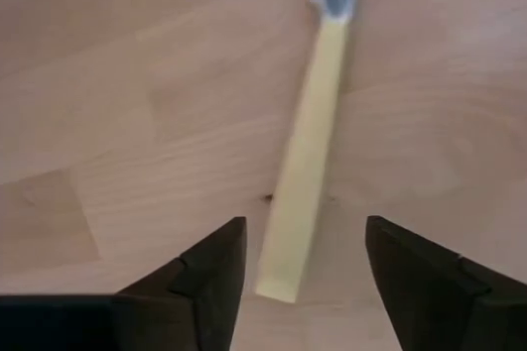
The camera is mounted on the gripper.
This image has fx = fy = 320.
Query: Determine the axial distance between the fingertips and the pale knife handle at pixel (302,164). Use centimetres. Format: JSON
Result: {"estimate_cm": 3.3}
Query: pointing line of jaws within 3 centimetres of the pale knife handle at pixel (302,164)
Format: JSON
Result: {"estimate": true}
